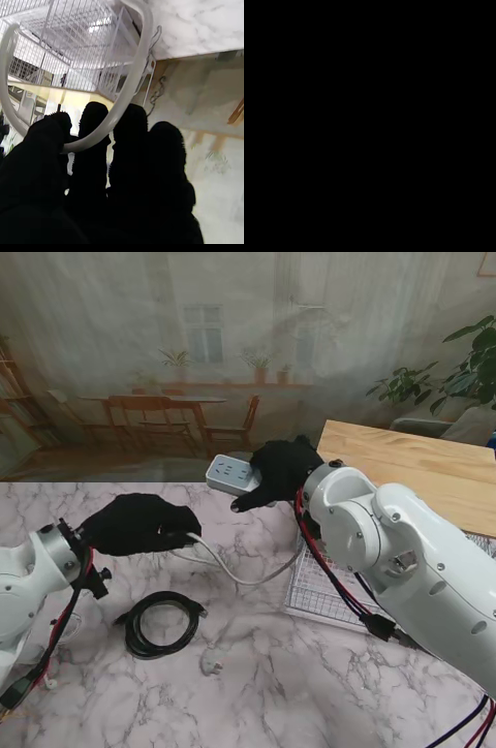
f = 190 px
Is the spot at pixel (232, 184) farther from the camera than the spot at pixel (166, 30), or is it the other way around?

the spot at pixel (232, 184)

Can you tell me which is farther away, the spot at pixel (139, 17) or the spot at pixel (243, 115)?

the spot at pixel (243, 115)

What's the depth to the spot at pixel (237, 119)?

64.0 cm

Quick check: how far is the spot at pixel (166, 30) from the spot at pixel (243, 115)?

36.7 cm

depth from camera for the spot at pixel (24, 115)

170.3 cm

